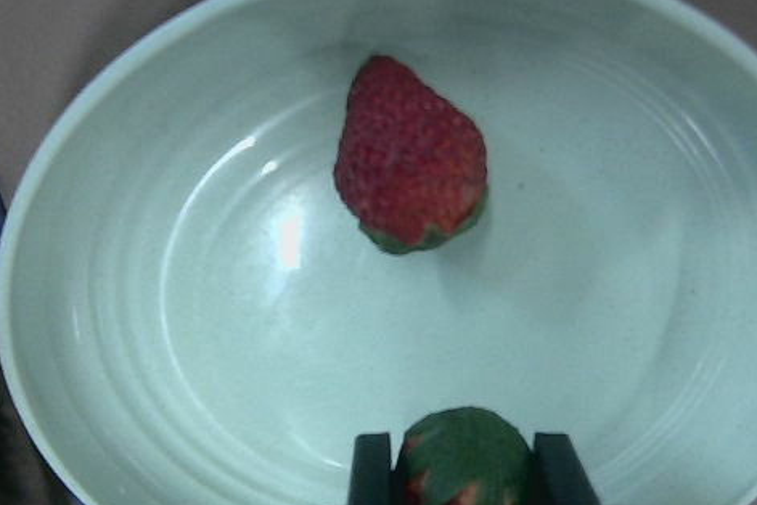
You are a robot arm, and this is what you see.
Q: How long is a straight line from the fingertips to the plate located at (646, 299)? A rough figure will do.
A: 3 in.
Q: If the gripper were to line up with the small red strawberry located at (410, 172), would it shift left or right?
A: Left.
